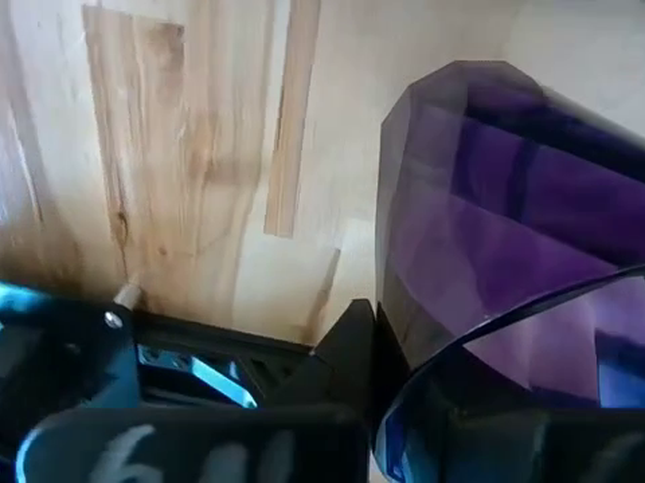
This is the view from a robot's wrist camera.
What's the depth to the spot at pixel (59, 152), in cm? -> 23.2
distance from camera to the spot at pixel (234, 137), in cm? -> 21.4
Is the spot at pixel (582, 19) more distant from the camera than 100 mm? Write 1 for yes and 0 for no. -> 1
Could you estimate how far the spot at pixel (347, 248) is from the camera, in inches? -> 9.6
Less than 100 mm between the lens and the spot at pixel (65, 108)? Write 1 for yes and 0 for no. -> 0
